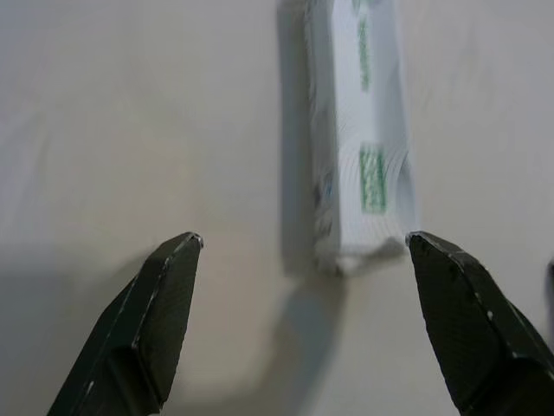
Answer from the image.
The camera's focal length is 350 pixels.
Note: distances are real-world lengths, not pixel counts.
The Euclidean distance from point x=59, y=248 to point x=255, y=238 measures 2.8 in.
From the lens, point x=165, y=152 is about 5.6 in away.
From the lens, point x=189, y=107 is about 5.9 in away.
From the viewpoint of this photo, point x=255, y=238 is 5.4 in away.
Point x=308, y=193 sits 5.8 in from the camera.
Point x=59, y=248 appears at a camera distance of 5.0 in.
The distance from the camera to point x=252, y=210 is 5.5 in.
